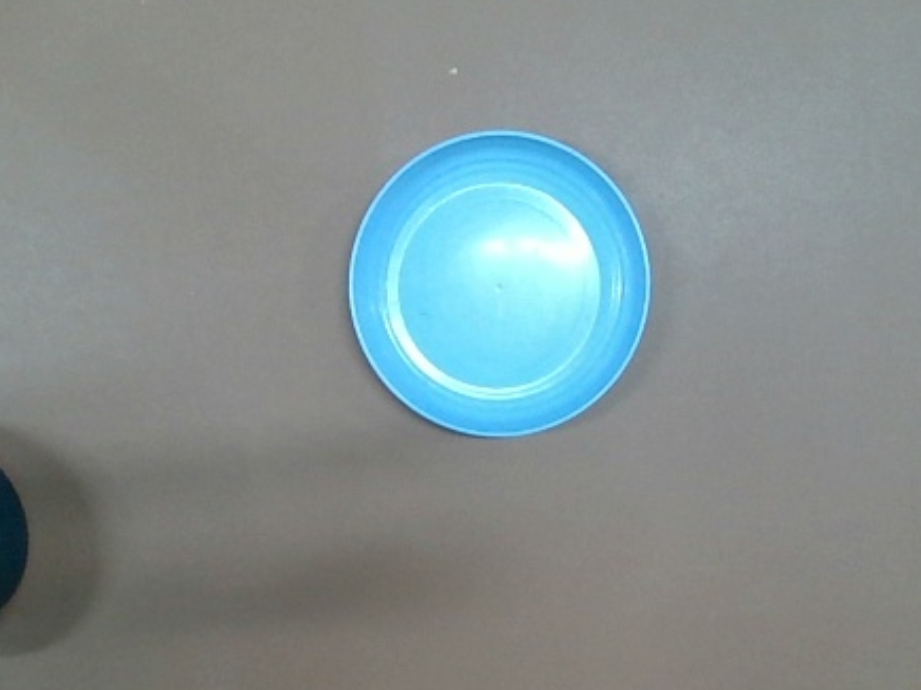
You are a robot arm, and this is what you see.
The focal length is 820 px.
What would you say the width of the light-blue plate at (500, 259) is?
195 mm.

